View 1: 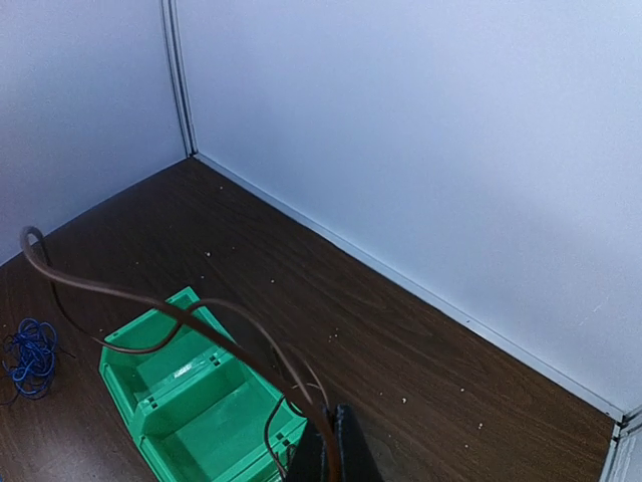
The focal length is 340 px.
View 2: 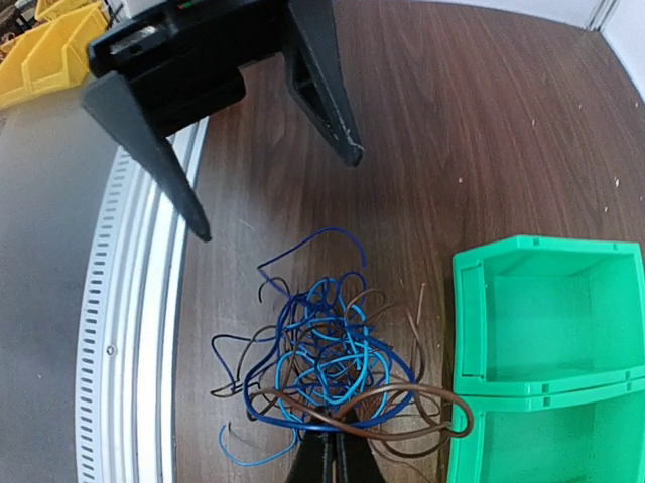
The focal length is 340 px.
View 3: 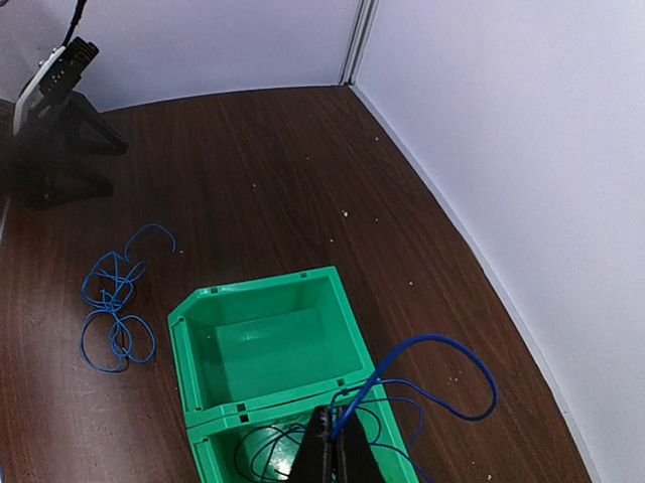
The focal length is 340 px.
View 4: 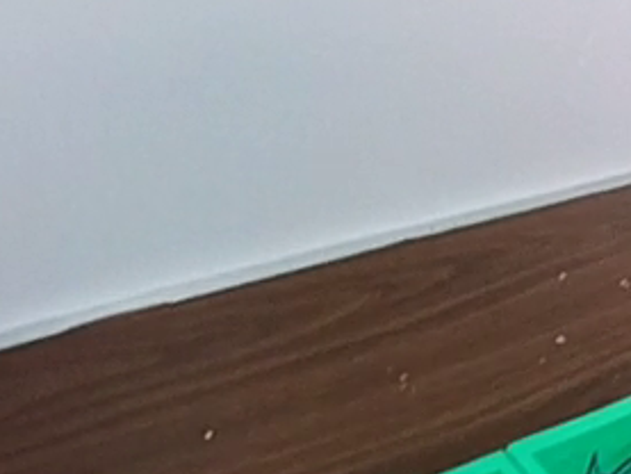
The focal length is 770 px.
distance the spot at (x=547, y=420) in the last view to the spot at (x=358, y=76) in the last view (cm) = 29.7
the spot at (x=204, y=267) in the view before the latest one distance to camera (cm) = 40.4
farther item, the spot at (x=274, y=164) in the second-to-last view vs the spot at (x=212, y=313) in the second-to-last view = spot at (x=274, y=164) in the second-to-last view
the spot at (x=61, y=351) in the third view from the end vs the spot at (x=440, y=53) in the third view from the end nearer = spot at (x=61, y=351) in the third view from the end
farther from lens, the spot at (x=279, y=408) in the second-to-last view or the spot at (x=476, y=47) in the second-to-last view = spot at (x=476, y=47) in the second-to-last view
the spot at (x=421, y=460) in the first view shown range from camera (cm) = 34.6
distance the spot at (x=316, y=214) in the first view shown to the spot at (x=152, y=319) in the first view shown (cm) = 37.2
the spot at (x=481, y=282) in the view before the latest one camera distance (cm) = 48.1
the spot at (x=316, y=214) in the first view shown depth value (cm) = 66.8
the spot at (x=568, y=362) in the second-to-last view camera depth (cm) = 39.0
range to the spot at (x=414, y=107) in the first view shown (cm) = 41.3
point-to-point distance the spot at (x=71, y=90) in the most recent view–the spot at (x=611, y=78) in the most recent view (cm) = 52.7
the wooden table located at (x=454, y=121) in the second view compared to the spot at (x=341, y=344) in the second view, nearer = spot at (x=341, y=344) in the second view
